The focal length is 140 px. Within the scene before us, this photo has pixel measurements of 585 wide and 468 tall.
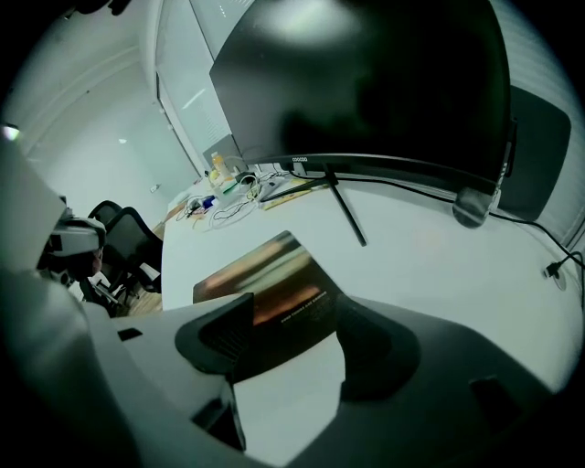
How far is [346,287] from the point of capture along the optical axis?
17.0 centimetres

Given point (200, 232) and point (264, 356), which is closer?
point (264, 356)

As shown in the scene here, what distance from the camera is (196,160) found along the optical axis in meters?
1.670

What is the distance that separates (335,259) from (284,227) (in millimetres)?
137

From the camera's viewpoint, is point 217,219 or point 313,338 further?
point 217,219

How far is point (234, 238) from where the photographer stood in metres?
0.333

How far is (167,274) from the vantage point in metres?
0.320

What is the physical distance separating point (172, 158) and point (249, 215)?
2.779m

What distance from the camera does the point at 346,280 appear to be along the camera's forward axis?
178mm

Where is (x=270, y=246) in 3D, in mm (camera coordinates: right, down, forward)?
(-43, 31, 272)

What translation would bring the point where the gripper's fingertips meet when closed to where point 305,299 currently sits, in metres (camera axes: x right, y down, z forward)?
(0.026, 0.040, 0.068)

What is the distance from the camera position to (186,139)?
4.679 ft

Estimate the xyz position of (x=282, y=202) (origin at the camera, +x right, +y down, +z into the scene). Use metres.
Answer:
(-0.025, -0.079, 0.382)

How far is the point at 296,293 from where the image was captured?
0.184m

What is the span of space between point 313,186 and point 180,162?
285.5cm

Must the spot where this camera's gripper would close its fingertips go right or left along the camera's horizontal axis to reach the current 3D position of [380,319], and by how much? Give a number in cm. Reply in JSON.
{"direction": "right", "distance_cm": 5.2}

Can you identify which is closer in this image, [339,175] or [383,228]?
[383,228]

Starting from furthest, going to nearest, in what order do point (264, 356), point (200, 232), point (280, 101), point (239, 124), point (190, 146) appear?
point (190, 146), point (200, 232), point (239, 124), point (280, 101), point (264, 356)

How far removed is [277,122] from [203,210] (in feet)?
1.648

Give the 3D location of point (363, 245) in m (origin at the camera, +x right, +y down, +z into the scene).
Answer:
(0.115, 0.024, 0.206)

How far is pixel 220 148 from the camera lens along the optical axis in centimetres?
80.2

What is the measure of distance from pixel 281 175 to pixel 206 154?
3.610 ft

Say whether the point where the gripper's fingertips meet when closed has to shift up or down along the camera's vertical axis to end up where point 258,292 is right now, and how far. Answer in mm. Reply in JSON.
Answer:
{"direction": "down", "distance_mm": 43}

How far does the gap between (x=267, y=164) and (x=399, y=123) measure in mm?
646

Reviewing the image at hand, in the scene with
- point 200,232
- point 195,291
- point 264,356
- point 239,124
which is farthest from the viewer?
point 200,232

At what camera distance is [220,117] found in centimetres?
61.3

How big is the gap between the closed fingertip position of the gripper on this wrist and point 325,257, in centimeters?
12.6
